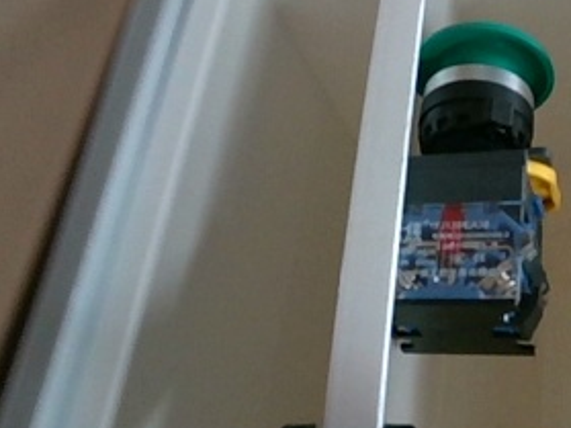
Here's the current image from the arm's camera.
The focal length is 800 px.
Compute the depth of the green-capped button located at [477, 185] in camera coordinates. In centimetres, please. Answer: Depth: 18.5 cm.
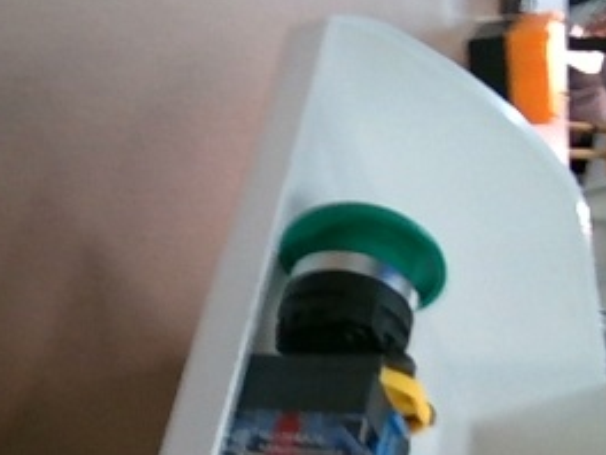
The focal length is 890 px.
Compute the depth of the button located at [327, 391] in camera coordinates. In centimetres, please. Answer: Depth: 18.5 cm.
